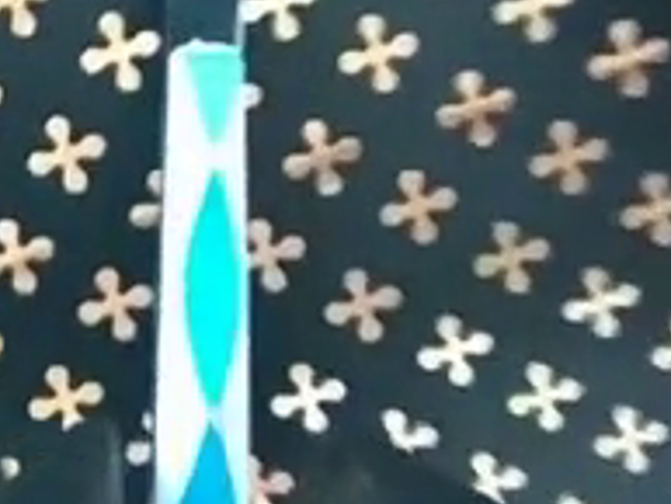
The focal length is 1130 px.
### distance camera the knife at [203, 387]
Report lengths in m.
0.111 m.

### Give me the depth of point [179, 210]. Report lengths in m.
0.110 m.

### How far away from the viewer does point [192, 67] sit? Report lengths in m.
0.108 m.

### What is the distance between the camera and point [255, 373]? Report lengths in m.
0.117 m.

